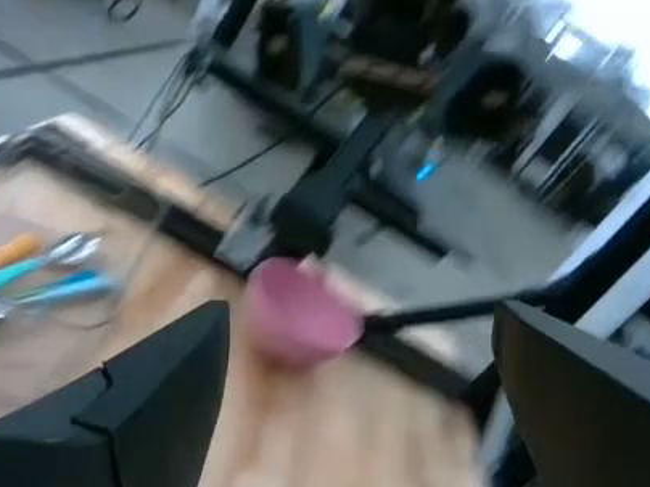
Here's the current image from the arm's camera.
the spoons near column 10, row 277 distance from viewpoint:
50.0 centimeters
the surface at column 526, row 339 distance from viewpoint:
9.3 centimeters
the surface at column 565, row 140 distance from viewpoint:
460.3 centimeters
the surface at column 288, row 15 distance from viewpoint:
35.0 centimeters
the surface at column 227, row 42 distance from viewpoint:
112.4 centimeters
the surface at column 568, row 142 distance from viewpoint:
458.9 centimeters
